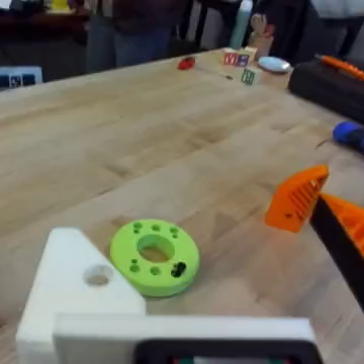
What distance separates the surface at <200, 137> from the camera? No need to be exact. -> It's about 61 centimeters away.
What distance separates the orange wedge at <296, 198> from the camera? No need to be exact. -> It's about 43 centimeters away.
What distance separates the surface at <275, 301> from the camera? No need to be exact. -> It's about 37 centimeters away.
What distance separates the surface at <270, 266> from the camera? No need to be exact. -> It's about 41 centimeters away.
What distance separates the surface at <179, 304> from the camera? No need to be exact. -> It's about 34 centimeters away.
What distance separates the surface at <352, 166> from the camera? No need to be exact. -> It's about 63 centimeters away.
